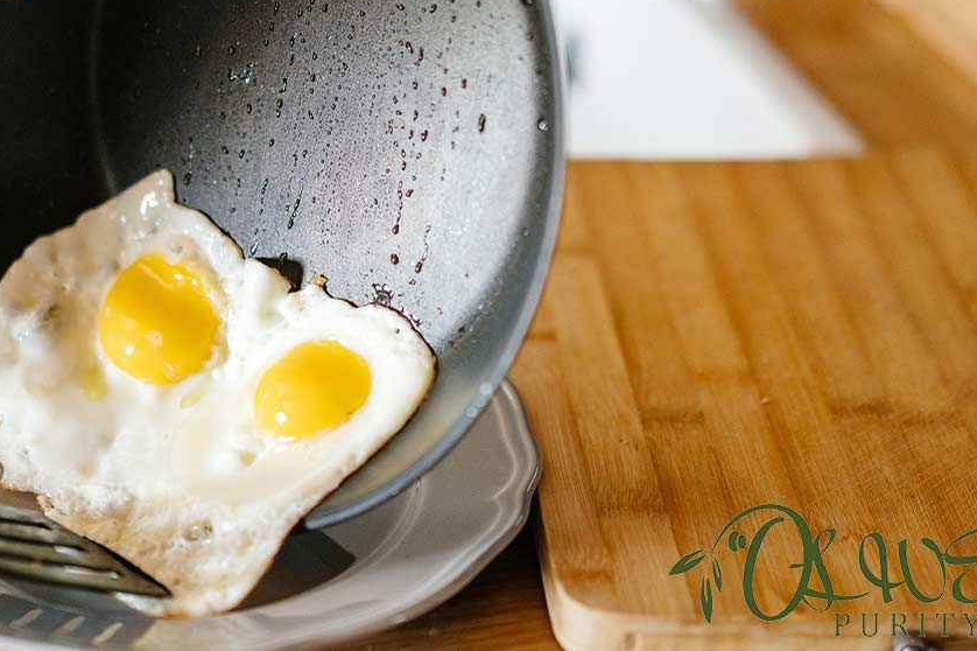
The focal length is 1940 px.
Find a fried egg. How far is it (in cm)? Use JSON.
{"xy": [182, 393], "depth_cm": 61.7}
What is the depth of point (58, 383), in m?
0.625
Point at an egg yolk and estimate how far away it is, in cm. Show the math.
Pixel: (157, 321)
Edge pixels: (150, 253), (164, 384)
Apparent span = sqrt((164 - 150)^2 + (384 - 253)^2) = 132 px
True span: about 4.2 cm
Depth = focal length * true span / apparent span = 1940 * 4.2 / 132 = 61.7 cm
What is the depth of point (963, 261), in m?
0.752
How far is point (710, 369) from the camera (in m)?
0.686
